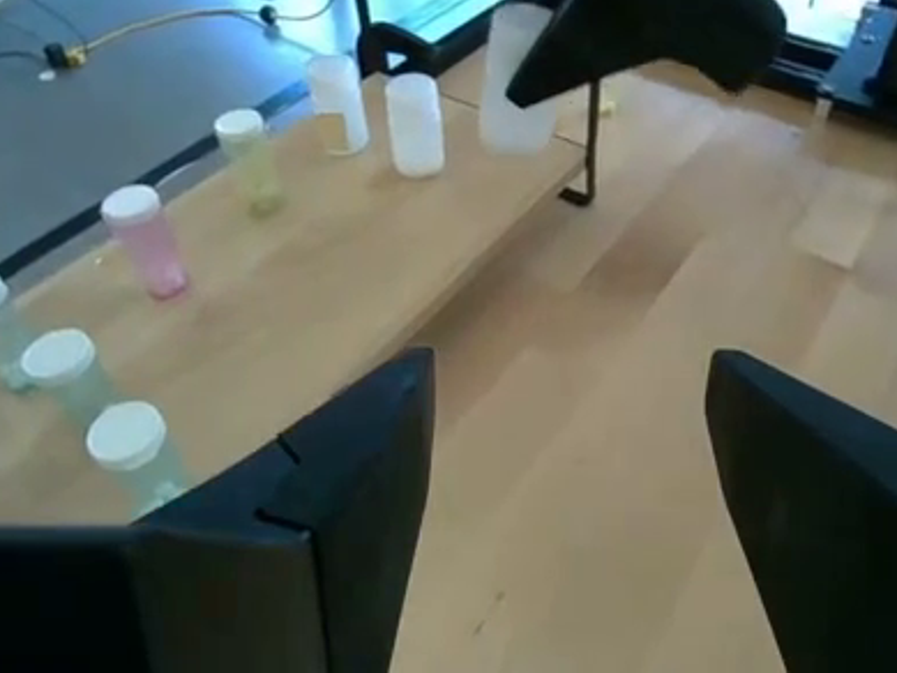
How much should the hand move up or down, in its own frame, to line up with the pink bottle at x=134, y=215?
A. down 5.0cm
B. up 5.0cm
A
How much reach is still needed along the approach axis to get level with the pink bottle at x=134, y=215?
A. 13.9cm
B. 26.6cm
B
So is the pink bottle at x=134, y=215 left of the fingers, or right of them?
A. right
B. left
B
